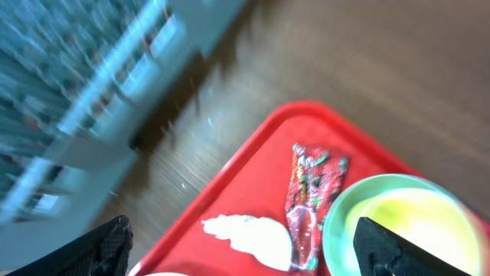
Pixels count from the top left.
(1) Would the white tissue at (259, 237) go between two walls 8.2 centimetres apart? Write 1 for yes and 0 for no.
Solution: 1
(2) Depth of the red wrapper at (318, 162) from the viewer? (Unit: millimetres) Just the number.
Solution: 275
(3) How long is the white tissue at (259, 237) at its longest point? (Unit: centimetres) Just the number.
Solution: 8.7
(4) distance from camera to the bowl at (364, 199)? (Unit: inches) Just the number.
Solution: 8.8
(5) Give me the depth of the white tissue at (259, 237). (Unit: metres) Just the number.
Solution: 0.252
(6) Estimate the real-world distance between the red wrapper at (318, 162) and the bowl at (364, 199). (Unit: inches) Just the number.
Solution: 2.5
